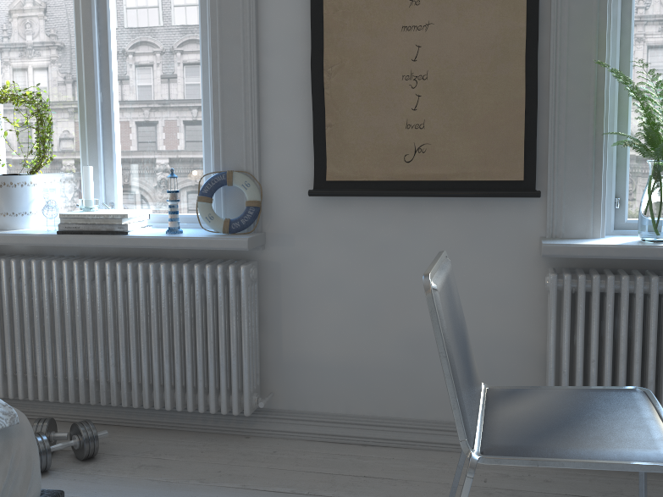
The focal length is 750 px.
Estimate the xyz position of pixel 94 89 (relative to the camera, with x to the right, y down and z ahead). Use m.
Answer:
(-0.91, -0.61, 2.90)

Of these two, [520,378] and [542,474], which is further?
[520,378]

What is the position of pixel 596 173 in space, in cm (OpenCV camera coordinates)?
(86, -25, 242)

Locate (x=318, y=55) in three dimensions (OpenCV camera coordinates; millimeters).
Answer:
(-43, -662, 2561)

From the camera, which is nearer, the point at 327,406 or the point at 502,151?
the point at 502,151

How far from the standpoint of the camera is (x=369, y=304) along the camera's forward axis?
105 inches

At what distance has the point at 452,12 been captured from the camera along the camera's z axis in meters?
2.44

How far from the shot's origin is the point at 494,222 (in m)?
2.54

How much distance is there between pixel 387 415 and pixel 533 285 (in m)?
0.70

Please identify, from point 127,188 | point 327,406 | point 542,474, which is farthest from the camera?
point 127,188

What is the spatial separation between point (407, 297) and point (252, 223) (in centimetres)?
62

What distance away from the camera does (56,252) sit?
2946 millimetres

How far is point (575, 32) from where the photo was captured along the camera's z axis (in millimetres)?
2379

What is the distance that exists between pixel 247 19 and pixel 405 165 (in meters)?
0.76

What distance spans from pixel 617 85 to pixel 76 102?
202cm

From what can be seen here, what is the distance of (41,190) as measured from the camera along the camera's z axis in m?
2.93

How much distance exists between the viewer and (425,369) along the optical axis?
2.66 meters

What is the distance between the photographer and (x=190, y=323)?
270cm

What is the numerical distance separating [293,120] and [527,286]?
1.00m

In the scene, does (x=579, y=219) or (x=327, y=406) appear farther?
(x=327, y=406)

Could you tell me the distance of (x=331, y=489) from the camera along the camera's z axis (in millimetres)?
2343

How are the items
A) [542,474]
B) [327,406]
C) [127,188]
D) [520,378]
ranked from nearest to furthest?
[542,474] → [520,378] → [327,406] → [127,188]

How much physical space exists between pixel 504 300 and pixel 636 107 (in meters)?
0.79
